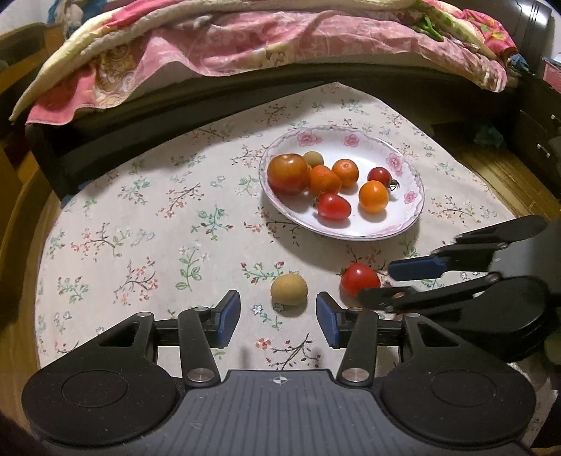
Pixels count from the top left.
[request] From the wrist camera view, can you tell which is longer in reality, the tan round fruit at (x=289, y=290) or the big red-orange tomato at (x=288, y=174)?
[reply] The big red-orange tomato
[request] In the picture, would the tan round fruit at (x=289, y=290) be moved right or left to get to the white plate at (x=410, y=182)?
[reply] Right
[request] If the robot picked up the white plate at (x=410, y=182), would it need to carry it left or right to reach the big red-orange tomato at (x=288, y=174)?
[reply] Left
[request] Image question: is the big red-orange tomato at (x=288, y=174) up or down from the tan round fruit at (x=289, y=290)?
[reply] Up
